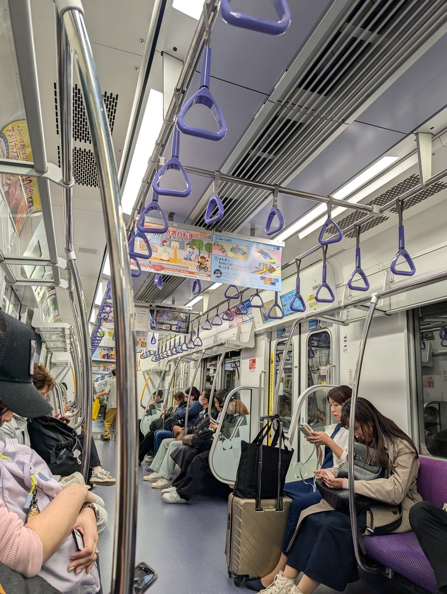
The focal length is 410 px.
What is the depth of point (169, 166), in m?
2.012
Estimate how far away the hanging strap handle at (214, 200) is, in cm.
253.3
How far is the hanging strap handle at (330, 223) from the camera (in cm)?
308.2
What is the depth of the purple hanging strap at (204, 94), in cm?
141.1
